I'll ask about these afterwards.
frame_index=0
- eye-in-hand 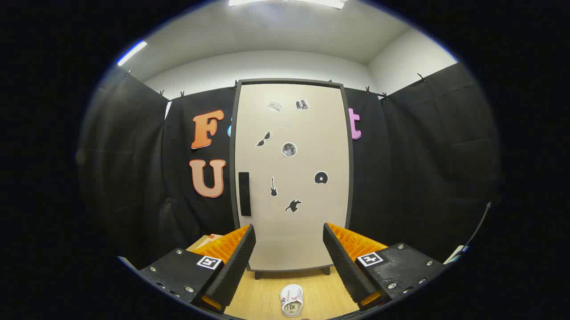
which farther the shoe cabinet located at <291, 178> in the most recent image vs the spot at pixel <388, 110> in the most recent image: the spot at pixel <388, 110> in the most recent image
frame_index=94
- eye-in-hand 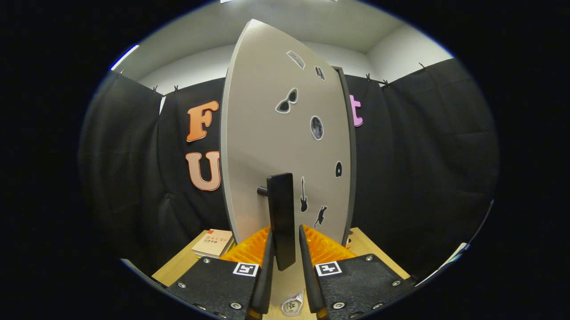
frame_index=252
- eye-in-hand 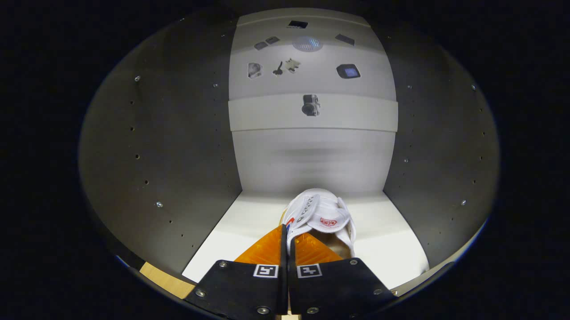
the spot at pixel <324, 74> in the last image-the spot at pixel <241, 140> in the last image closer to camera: the spot at pixel <324, 74> in the last image
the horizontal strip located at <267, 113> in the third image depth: 10.0 inches
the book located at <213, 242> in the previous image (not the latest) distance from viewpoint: 21.9 inches
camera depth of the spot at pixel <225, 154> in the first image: 36.4 inches
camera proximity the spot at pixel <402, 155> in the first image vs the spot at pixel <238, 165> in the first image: the spot at pixel <238, 165> in the first image
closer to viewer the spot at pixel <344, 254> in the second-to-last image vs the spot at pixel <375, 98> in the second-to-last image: the spot at pixel <344, 254> in the second-to-last image
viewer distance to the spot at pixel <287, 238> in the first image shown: 15.6 inches
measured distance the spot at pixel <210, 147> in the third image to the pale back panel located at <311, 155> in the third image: 7.2 inches
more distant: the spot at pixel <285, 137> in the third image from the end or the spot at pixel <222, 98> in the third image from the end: the spot at pixel <222, 98> in the third image from the end
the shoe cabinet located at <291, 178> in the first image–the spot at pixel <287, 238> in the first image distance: 8.5 inches
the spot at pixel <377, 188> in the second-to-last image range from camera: 36.8 inches
